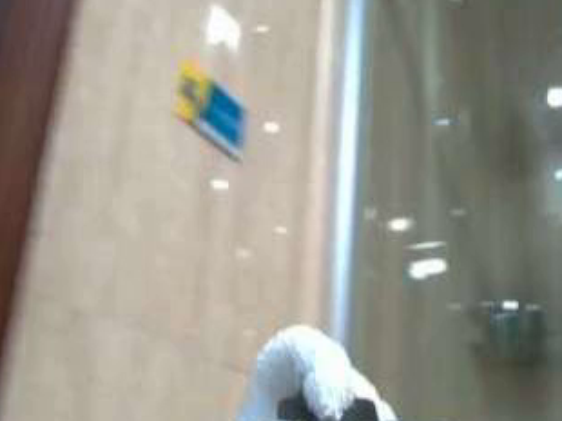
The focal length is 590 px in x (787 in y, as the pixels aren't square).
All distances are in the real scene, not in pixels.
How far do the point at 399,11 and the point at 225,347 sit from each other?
62.0cm

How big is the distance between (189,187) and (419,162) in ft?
1.34

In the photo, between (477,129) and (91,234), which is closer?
(91,234)

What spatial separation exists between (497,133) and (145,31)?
20.19 inches

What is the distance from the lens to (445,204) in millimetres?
887

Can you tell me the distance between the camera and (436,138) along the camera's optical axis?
987 mm

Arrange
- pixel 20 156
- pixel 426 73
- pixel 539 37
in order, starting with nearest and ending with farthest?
pixel 20 156
pixel 539 37
pixel 426 73

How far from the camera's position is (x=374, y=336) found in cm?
87.7

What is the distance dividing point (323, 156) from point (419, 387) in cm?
31.9

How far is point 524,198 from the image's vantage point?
0.81 meters

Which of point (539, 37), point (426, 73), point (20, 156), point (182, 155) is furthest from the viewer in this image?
point (426, 73)

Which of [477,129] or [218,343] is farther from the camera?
[477,129]

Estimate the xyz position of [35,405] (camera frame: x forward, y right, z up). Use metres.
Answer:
(0.524, -0.217, -0.130)

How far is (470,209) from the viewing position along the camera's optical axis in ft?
2.86

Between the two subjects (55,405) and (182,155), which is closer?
(55,405)

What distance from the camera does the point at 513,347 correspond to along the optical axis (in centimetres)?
75.1

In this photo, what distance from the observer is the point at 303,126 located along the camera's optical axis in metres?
0.93

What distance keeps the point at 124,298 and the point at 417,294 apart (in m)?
0.43

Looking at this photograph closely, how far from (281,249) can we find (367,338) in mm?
168

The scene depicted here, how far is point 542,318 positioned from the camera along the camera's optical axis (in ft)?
2.43

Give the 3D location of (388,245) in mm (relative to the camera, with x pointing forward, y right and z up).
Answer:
(910, 168, -41)

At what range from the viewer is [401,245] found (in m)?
0.90

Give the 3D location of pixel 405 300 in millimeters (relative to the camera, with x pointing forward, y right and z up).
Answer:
(863, 183, -99)
